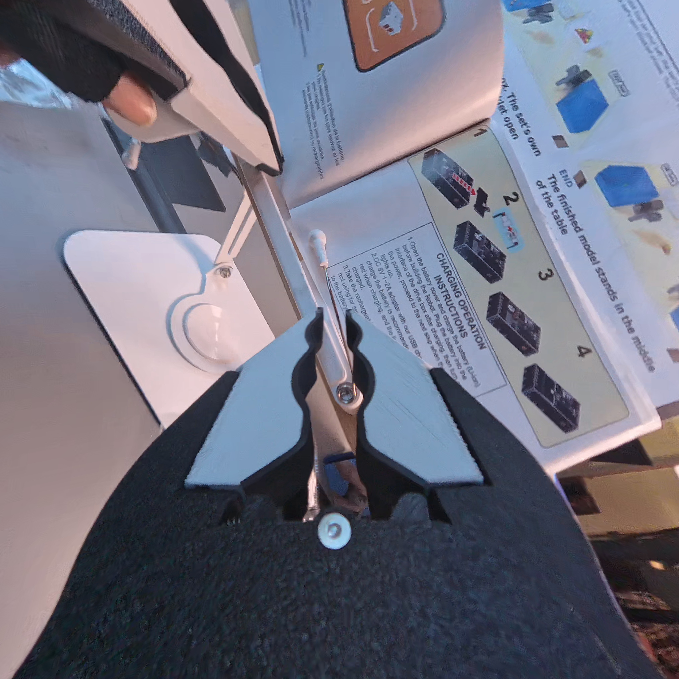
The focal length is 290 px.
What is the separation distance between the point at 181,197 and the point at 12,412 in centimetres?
27.3

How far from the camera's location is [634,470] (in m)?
2.654

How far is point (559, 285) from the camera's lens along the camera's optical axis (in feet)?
0.563

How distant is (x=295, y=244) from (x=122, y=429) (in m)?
0.181

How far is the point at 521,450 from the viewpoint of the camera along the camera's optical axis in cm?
7.0

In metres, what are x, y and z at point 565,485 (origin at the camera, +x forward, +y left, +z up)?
(1.528, -1.174, -0.760)

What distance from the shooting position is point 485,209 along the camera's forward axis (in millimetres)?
170

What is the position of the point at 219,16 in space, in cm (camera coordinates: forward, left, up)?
(12.9, 5.3, 14.0)

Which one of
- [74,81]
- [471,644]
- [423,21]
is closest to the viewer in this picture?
[471,644]

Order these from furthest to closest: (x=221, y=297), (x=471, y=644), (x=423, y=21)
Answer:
(x=221, y=297) > (x=423, y=21) > (x=471, y=644)

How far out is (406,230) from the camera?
6.76 inches

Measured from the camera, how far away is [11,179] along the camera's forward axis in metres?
0.214

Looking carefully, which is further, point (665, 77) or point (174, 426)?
point (665, 77)

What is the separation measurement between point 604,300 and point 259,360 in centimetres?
19.6

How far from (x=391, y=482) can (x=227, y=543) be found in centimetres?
3.7

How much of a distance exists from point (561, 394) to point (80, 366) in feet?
1.011

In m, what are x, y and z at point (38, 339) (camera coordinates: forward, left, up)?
(0.191, 0.199, 0.000)

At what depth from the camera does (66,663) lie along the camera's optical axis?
0.039m

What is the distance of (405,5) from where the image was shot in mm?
157

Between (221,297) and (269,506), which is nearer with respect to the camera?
(269,506)

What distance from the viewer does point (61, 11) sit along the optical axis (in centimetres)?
8.5

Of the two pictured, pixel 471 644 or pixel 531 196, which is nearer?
pixel 471 644

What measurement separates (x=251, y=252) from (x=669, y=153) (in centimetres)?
39.3
